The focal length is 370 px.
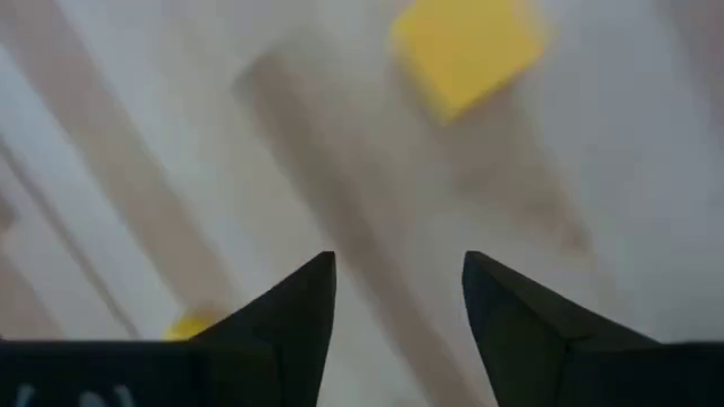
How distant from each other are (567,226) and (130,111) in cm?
18.8

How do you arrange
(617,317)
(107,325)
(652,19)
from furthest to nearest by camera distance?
1. (107,325)
2. (617,317)
3. (652,19)

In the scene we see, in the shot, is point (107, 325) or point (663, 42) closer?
point (663, 42)

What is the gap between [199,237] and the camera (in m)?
0.177

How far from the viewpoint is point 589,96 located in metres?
0.113

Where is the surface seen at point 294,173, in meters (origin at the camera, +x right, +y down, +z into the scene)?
(-0.027, -0.012, 0.152)

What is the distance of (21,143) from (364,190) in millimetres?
191

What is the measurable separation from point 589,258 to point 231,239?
0.146 m

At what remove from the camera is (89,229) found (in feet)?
0.653

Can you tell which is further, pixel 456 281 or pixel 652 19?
pixel 456 281

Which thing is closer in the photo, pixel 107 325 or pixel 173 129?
pixel 173 129

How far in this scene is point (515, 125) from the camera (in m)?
0.122

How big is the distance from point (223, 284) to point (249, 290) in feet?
0.048

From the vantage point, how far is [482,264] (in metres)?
0.093

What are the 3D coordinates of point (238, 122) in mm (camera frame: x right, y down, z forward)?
(-51, -34, 153)

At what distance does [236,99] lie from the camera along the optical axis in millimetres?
150

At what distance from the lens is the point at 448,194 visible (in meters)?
0.135

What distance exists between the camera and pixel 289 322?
0.065 meters

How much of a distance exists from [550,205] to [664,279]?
0.044 m

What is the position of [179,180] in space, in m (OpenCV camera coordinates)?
(-0.084, -0.011, 0.171)

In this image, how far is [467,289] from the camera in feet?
0.329

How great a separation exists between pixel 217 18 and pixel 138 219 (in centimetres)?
10.7

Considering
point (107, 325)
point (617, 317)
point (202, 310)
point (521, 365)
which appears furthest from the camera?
point (107, 325)
